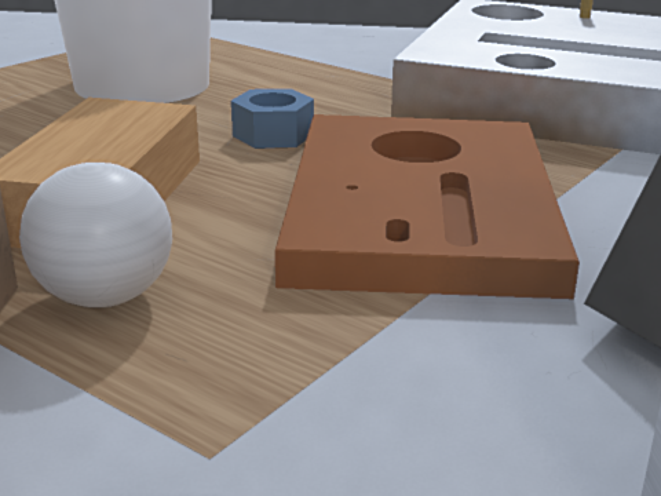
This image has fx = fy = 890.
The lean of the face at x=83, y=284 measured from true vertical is 15 degrees.
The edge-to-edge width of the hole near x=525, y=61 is 3 centimeters.
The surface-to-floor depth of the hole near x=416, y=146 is 1 centimeter.
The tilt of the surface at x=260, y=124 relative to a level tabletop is 90 degrees.
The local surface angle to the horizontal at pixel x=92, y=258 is 81 degrees.
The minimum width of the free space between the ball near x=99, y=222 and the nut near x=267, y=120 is 11 centimeters.
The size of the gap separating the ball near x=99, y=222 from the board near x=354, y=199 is 3 centimeters.
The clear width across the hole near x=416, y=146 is 4 centimeters.
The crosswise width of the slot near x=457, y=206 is 1 centimeter.
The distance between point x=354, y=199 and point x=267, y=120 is 9 centimeters.
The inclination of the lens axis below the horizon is 27 degrees.
